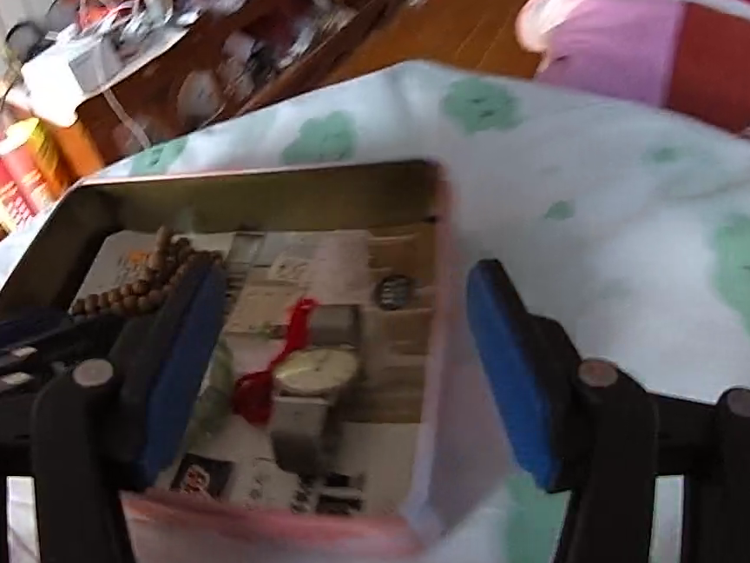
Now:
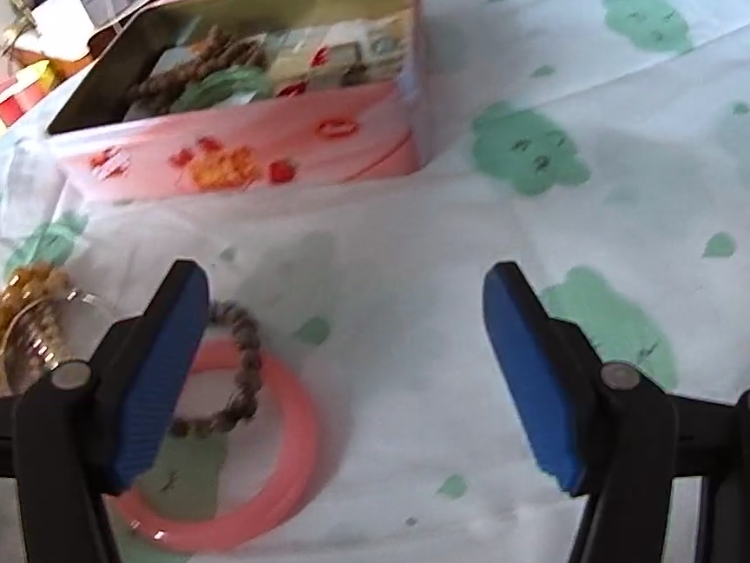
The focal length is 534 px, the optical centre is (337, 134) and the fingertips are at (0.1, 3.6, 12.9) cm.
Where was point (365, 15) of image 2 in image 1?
[371, 223]
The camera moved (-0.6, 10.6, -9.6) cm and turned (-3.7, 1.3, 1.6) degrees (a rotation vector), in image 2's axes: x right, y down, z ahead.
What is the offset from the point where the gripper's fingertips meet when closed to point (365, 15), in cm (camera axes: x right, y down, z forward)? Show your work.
In image 1: (371, 223)
Lens distortion: small
Corrected for the turn = (371, 223) rotated by (3.7, -1.3, -1.6) degrees = (361, 187)
Parallax in y = 187 − 15 = 172 px
Pixels from centre = 187 − 134 = 53 px
Depth = (focal length × move down − pixels from centre × move ahead) / parallax = (534 × 10.6 − 53 × (-9.6)) / 172 = (5660.4 − (-508.8)) / 172 = 6169.2 / 172 = 35.9 cm
Right of the camera ≈ 1.9 cm
Down from the camera ≈ -8.2 cm
Offset = (right, down, depth) − fingertips = (1.9, -8.2, 35.9) − (0.1, 3.6, 12.9) = (1.8, -11.8, 23.0) cm
Between the fingers? no
